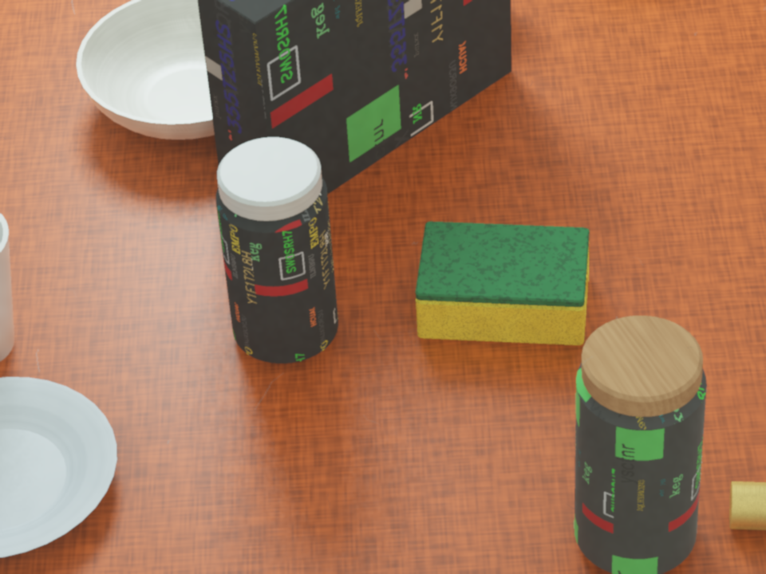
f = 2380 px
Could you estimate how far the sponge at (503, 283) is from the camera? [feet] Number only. 4.7
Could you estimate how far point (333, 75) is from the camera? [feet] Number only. 4.9
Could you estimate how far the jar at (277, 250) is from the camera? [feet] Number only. 4.5
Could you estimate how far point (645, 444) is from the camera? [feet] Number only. 4.0
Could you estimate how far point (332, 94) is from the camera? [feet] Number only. 4.9
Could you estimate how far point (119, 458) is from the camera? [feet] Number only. 4.6
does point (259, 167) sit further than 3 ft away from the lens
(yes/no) yes
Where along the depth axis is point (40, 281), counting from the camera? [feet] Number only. 5.0
